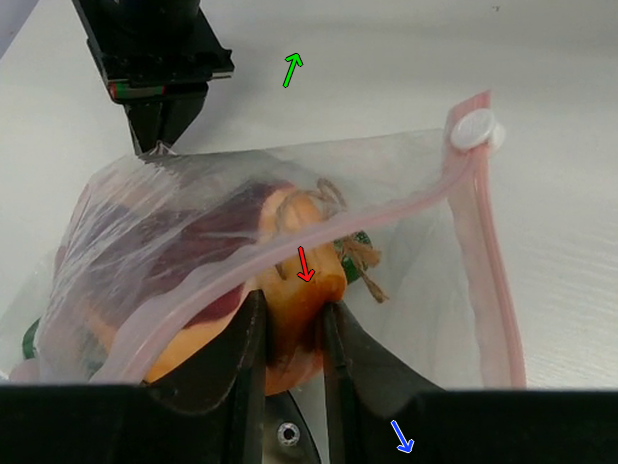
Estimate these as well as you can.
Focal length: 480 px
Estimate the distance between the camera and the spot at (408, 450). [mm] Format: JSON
{"answer_mm": 47}

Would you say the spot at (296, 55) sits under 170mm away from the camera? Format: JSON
{"answer": false}

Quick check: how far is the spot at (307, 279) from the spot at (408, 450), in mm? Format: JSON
{"answer_mm": 83}

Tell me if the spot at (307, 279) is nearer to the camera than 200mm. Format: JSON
{"answer": true}

